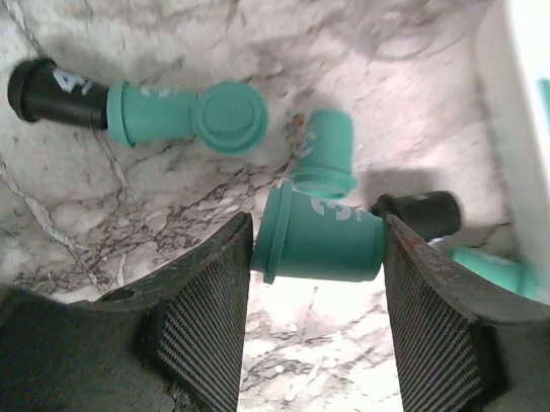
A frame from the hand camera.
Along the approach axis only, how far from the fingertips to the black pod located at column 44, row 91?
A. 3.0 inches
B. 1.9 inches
A.
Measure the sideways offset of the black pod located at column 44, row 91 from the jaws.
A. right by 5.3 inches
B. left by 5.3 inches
B.
